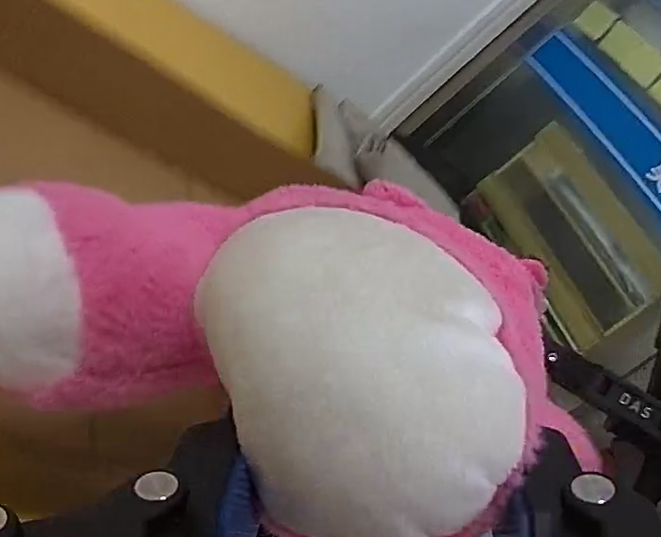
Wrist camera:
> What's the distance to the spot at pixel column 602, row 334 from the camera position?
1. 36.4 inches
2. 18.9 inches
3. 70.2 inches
1. 36.4 inches
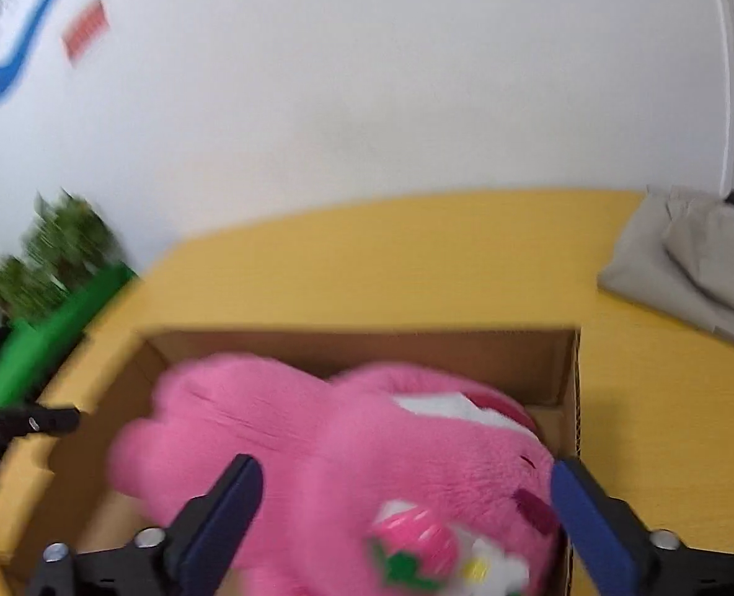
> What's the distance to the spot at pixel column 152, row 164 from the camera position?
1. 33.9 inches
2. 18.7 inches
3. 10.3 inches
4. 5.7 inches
1. 33.9 inches
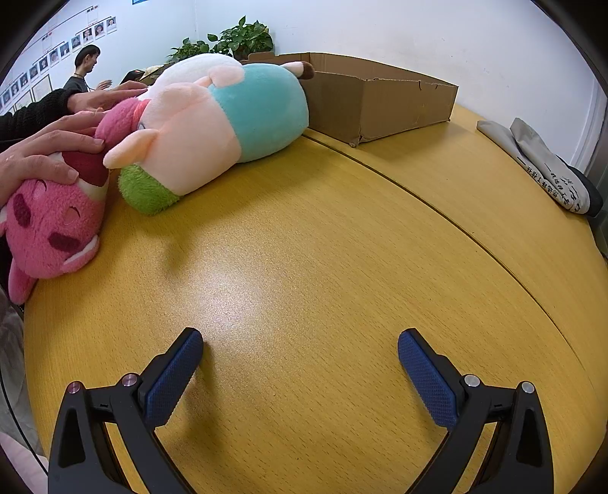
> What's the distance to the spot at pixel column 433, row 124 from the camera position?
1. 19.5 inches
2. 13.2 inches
2. 13.2 inches
